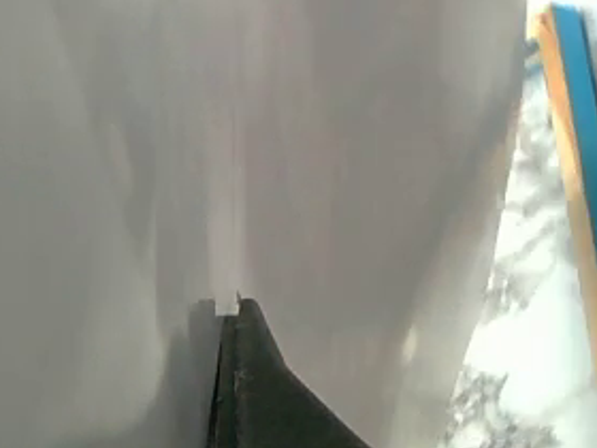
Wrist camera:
Looking through the camera, point (559, 410) is about 476 mm away.
A string stretched from point (512, 442) to point (563, 180) would measure 162 mm.
The camera sees point (512, 442) at a depth of 507 mm.
